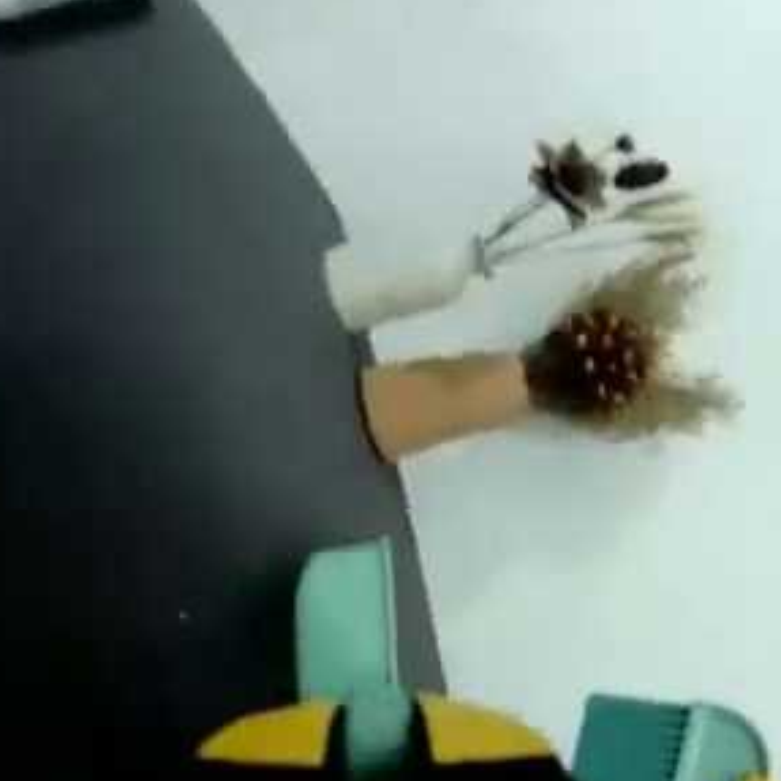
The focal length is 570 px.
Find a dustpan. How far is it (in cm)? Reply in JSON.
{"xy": [654, 763], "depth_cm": 23.1}
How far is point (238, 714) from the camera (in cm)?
15.6
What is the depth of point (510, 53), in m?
0.617
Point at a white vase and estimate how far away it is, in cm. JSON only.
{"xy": [382, 284], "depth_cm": 46.5}
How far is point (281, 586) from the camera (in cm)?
22.0
